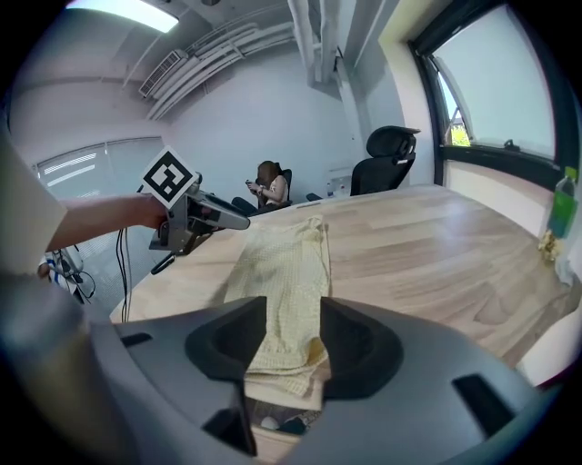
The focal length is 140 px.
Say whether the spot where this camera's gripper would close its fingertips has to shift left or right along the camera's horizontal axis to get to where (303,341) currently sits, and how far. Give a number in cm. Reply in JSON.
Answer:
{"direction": "right", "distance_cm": 2.2}

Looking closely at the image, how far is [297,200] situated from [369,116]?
1.424 m

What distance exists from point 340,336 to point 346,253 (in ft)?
0.746

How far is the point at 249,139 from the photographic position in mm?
1742

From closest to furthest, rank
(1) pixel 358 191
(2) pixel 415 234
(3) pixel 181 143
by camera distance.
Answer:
(2) pixel 415 234 → (1) pixel 358 191 → (3) pixel 181 143

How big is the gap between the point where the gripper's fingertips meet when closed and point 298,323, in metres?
0.092

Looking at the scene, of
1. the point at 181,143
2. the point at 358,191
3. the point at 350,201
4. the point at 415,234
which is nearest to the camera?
the point at 415,234

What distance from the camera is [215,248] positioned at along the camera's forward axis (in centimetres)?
48.3

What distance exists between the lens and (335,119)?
1470 mm

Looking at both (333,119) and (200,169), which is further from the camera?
(200,169)

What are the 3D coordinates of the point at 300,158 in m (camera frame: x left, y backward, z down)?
(-0.136, -1.774, -0.997)

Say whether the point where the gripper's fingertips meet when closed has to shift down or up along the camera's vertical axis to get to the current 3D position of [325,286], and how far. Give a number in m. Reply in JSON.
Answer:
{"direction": "down", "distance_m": 0.035}

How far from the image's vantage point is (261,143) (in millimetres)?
1750

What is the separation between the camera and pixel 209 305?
0.236 m

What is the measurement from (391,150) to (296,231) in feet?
2.030

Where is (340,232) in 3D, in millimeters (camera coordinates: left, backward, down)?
(-134, -357, 8)

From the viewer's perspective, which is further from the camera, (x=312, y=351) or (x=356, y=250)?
(x=356, y=250)

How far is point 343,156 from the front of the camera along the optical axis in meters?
1.663

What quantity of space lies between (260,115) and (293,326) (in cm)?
228.7

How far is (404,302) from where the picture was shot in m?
0.147

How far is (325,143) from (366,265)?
189.8 cm

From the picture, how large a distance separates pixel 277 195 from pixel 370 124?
131.4cm

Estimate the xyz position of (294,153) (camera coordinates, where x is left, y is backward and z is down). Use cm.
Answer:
(-4.8, -175.5, -107.2)

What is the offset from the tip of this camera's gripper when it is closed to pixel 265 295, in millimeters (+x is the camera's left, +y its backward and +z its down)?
(35, -112, 59)

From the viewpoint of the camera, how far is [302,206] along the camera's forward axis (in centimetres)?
65.5

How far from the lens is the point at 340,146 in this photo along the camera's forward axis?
161.4cm

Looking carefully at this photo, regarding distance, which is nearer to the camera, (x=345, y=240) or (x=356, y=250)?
(x=356, y=250)
